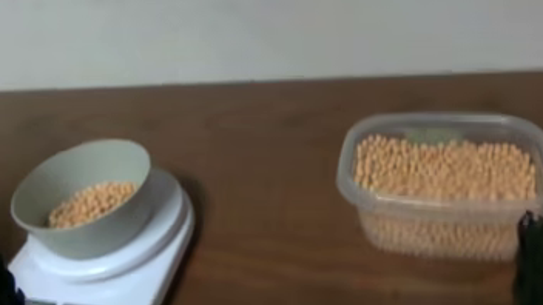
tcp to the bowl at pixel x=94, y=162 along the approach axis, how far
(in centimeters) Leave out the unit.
33.4
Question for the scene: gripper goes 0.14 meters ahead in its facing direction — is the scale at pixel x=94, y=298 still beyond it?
Yes
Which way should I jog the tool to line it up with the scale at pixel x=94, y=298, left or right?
left
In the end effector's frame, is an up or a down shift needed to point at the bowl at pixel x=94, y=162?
down
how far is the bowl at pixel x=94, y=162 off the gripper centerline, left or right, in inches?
left by 5.8
